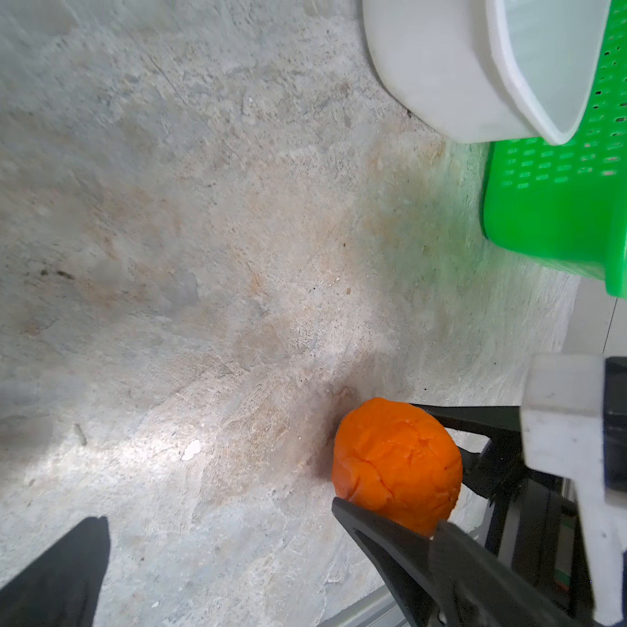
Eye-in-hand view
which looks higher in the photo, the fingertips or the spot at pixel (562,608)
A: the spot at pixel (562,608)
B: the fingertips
B
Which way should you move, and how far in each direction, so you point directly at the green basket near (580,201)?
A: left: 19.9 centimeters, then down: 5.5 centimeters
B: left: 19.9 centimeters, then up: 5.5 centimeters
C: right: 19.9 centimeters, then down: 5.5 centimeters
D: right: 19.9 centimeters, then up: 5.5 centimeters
D
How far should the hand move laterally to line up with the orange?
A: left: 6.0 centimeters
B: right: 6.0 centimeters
B
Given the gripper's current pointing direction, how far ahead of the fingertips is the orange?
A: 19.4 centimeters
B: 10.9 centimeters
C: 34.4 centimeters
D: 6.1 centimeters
D
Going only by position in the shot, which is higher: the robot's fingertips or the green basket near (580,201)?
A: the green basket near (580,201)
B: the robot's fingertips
A
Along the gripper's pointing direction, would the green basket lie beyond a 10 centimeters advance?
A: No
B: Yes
B
